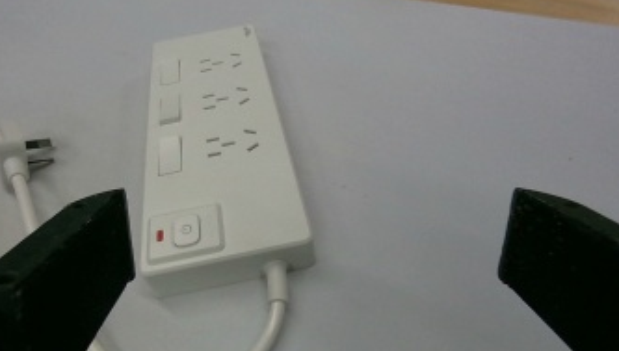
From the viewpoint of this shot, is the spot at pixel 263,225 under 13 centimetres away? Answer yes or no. no
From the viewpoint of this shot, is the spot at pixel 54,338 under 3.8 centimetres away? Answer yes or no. no
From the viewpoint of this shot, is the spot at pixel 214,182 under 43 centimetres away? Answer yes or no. yes
